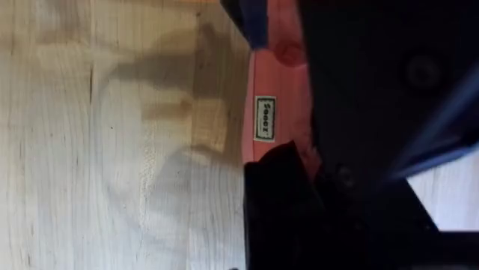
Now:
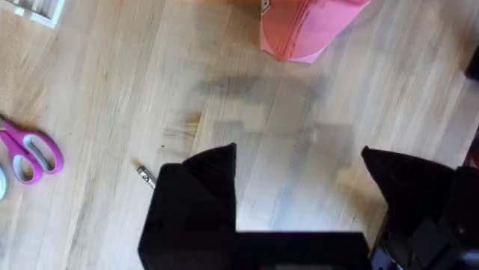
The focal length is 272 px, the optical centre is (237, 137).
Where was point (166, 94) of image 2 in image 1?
[126, 260]
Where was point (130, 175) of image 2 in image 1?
out of view
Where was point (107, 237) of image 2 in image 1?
out of view
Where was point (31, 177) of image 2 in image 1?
out of view
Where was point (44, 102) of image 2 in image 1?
out of view
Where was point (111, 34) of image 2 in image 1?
[18, 198]
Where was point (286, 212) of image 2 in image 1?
out of view
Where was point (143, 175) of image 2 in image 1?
out of view
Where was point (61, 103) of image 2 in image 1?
out of view
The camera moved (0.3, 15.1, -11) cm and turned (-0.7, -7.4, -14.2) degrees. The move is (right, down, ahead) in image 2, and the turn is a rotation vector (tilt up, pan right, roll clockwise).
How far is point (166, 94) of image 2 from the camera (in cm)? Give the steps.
Match in image 1: (126, 260)
Lens distortion: small
Without the rotation = (126, 260) rotated by (0.7, 7.4, 14.2) degrees = (141, 225)
Parallax in y = 225 − 94 = 131 px
Pixels from centre = 225 − 137 = 88 px
Depth = (focal length × move down − pixels from centre × move ahead) ÷ parallax = (272 × 15.1 − 88 × (-11)) ÷ 131 = (4107.2 − (-968)) ÷ 131 = 5075.2 ÷ 131 = 38.7 cm
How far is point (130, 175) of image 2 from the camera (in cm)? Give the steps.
Match in image 1: out of view, so can't triangulate
Estimated depth ≈ 40.3 cm
